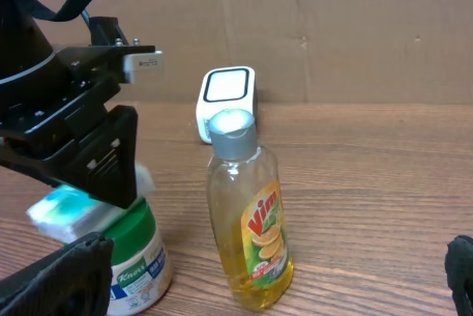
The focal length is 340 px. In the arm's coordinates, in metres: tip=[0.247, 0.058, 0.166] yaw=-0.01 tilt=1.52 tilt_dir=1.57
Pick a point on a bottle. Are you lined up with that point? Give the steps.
Bottle: pixel (246, 216)
Spot straight below the gripper: below the image
Error right in the image: about -0.036 m
Error up in the image: about 0.107 m
Image right, in the arm's axes = (cos(yaw), sin(yaw)) = (cos(-0.01), sin(-0.01)) = (1.000, -0.010)
Image up, in the arm's axes = (-sin(yaw), cos(yaw)) = (0.010, 1.000)
Move = error right * image right + error up * image up = -0.036 * (1.000, -0.010) + 0.107 * (0.010, 1.000) = (-0.035, 0.107) m
Target = tip + move = (0.247, 0.058) + (-0.035, 0.107) = (0.212, 0.165) m
Distance to move = sqrt((-0.035)^2 + 0.107^2) = 0.113 m
Lined up (within 0.02 m)? 0.113 >= 0.02, so no
